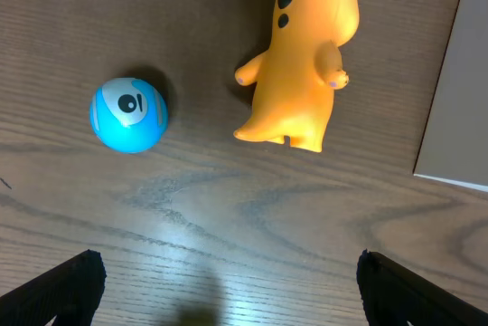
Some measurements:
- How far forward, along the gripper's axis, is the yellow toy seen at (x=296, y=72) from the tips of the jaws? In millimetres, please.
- 146 millimetres
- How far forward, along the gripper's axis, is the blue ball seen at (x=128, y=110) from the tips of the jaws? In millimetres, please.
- 132 millimetres
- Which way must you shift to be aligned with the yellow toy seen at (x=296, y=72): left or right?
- right
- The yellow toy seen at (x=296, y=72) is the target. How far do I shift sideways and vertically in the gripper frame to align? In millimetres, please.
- right by 49 millimetres, up by 38 millimetres
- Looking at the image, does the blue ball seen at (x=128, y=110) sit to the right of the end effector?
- no
